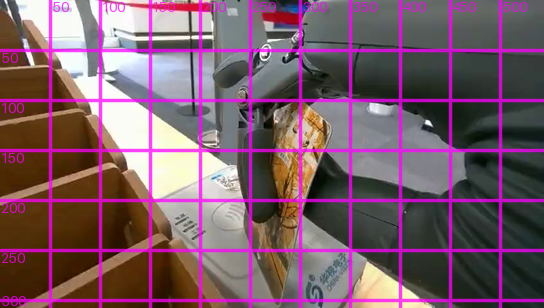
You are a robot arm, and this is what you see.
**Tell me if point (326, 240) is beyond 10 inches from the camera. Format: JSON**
{"answer": false}

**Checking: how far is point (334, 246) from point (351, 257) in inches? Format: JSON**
{"answer_in": 0.4}

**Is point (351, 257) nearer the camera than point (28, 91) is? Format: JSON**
{"answer": false}

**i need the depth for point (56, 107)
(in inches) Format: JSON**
{"answer_in": 4.3}

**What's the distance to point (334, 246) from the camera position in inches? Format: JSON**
{"answer_in": 6.1}

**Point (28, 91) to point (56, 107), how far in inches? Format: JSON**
{"answer_in": 0.4}

